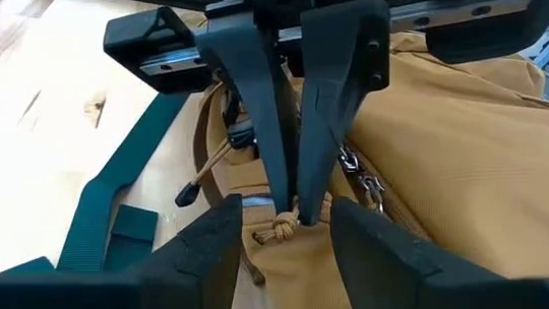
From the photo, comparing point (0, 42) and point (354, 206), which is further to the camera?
point (0, 42)

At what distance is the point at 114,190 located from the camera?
0.732 ft

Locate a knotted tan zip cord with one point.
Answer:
(279, 229)

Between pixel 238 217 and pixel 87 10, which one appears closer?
pixel 238 217

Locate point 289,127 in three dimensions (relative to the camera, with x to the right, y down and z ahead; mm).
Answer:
(6, -11, 131)

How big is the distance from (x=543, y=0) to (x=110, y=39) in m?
0.18

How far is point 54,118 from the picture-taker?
25.2cm

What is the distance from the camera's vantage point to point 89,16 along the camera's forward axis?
0.36 metres

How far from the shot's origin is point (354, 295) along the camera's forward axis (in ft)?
0.29

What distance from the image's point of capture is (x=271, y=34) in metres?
0.14

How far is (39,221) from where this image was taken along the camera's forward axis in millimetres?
198

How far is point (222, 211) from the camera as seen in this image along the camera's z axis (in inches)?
3.47

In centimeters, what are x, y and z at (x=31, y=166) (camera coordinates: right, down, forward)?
(-17.1, 0.8, 22.0)

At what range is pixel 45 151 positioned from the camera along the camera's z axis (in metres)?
0.23

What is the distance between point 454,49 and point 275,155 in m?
0.10

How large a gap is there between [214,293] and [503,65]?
32.4 cm

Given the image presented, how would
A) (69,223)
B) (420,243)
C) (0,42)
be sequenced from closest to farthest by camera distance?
1. (420,243)
2. (69,223)
3. (0,42)

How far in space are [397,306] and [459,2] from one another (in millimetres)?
117
